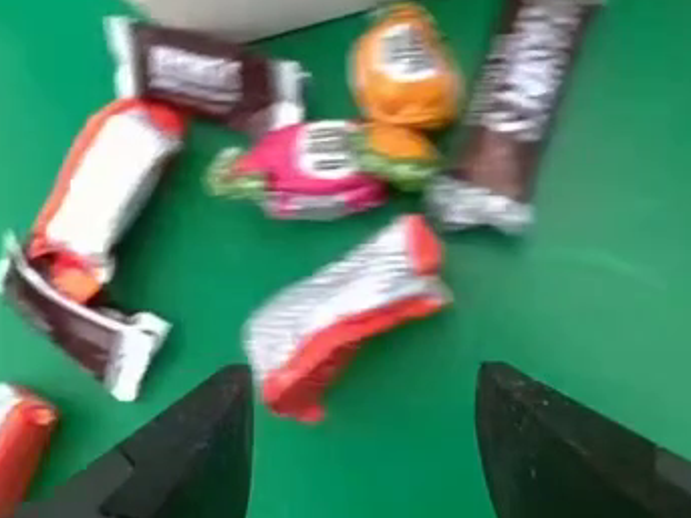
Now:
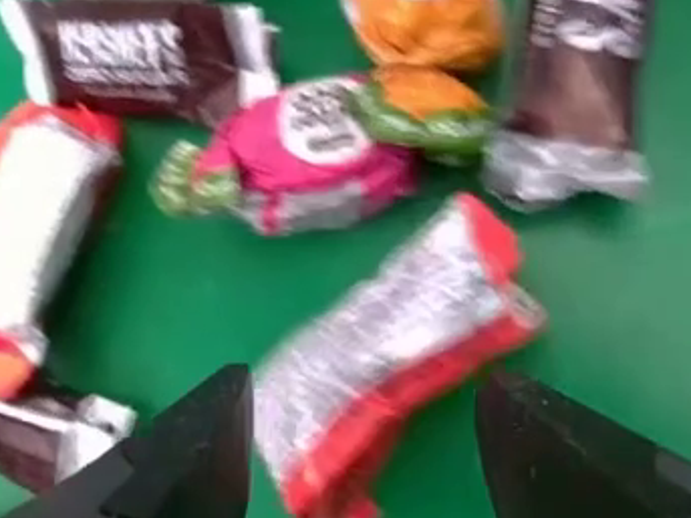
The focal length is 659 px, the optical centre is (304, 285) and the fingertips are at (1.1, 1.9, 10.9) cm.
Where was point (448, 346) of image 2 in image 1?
[383, 307]
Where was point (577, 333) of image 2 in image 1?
[471, 313]
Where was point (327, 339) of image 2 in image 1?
[306, 293]
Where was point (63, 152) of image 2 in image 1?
[145, 138]
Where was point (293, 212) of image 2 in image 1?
[297, 206]
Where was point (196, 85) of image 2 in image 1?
[244, 105]
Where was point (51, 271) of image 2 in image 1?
[124, 220]
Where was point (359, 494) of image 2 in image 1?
[315, 397]
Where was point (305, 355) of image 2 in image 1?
[290, 302]
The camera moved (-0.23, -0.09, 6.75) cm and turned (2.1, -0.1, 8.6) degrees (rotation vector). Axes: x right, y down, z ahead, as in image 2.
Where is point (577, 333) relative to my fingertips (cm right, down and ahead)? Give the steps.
Same point in image 1: (471, 313)
Lens distortion: small
With the camera's turn undone = (471, 313) rotated by (-2.1, 0.1, -8.6) degrees = (477, 312)
Disparity in x = 477 - 577 = -100 px
Pixels from centre = 477 - 304 = 173 px
Depth = (focal length * move right - pixels from centre * move ahead) / disparity = (659 * (-0.23) - 173 * 6.75) / (-100) = (-151.57 - 1167.75) / (-100) = -1319.32 / (-100) = 13.2 cm
Right of the camera = (x - centre x) * depth / focal length = (577 - 304) * 13.2 / 659 = 5.5 cm
Down from the camera = (y - centre y) * depth / focal length = (333 - 285) * 13.2 / 659 = 1.0 cm
From the fingertips = (right, down, depth) - fingertips = (5.5, 1.0, 13.2) - (1.1, 1.9, 10.9) = (4.4, -0.9, 2.3) cm
Is that point where the fingertips would close? no
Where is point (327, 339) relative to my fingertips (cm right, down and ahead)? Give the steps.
Same point in image 1: (306, 293)
Lens distortion: small
With the camera's turn undone = (306, 293) rotated by (-2.1, 0.1, -8.6) degrees = (310, 317)
Disparity in y = 317 - 339 = -22 px
Pixels from centre = 317 - 285 = 32 px
Depth = (focal length * move down - pixels from centre * move ahead) / disparity = (659 * (-0.09) - 32 * 6.75) / (-22) = (-59.31 - 216) / (-22) = -275.31 / (-22) = 12.5 cm
Right of the camera = (x - centre x) * depth / focal length = (327 - 304) * 12.5 / 659 = 0.4 cm
Down from the camera = (y - centre y) * depth / focal length = (339 - 285) * 12.5 / 659 = 1.0 cm
From the fingertips = (right, down, depth) - fingertips = (0.4, 1.0, 12.5) - (1.1, 1.9, 10.9) = (-0.7, -0.9, 1.6) cm
Is that point where the fingertips would close? no
